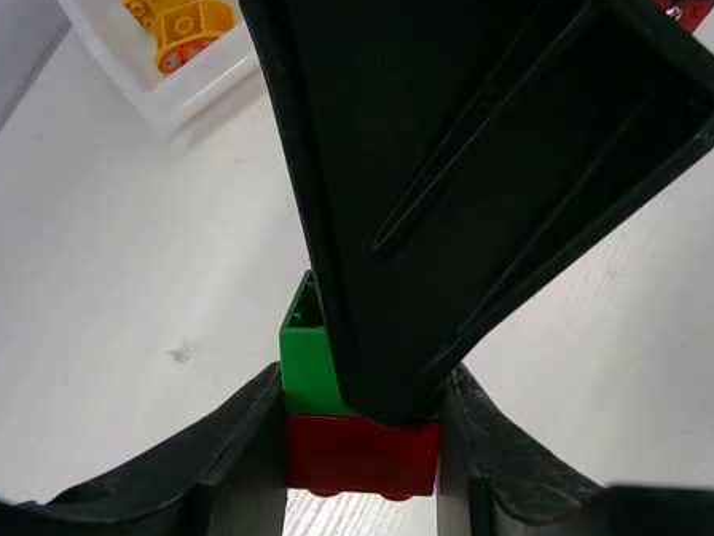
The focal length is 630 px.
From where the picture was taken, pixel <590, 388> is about 0.335 m away.
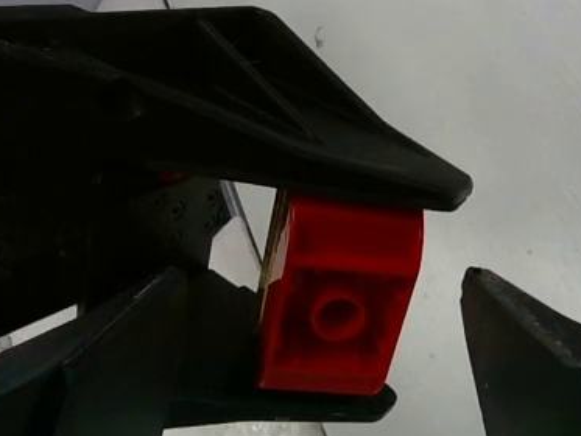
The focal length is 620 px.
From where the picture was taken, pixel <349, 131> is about 0.145 m away.
